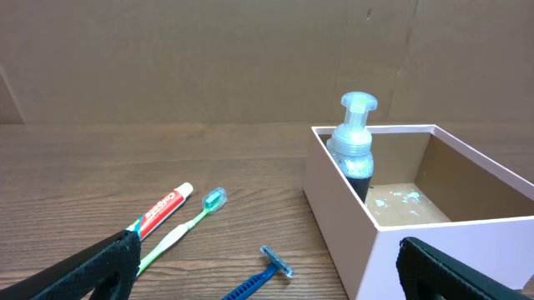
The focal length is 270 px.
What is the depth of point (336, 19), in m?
0.529
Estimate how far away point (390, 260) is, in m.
0.216
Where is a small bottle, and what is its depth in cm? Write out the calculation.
Position in the image: (349, 142)
Opposite edges: (326, 145), (369, 147)
Size in the image = √((369 − 326)² + (147 − 145)²) = 43 px
Actual size ≈ 4.5 cm
Depth = focal length × actual size / size in the image = 270 × 4.5 / 43 = 28.3 cm
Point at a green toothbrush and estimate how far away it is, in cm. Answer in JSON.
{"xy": [214, 200], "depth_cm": 35.1}
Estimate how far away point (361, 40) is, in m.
0.554
